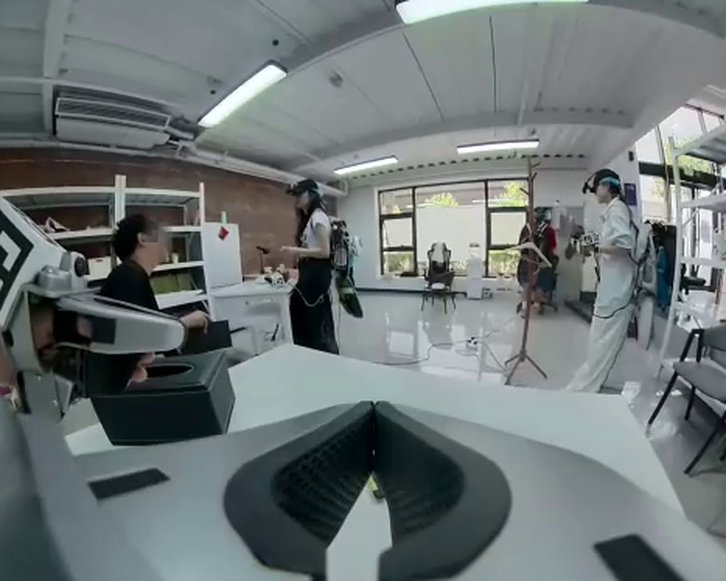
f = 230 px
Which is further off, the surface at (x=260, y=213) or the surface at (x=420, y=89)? surface at (x=260, y=213)
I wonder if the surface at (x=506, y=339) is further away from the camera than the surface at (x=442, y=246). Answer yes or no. no
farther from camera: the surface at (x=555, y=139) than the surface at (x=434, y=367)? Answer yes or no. yes
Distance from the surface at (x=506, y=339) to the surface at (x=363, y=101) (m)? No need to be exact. 3.3
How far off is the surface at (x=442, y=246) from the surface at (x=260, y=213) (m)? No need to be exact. 3.6
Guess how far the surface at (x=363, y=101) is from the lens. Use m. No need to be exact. 2.4
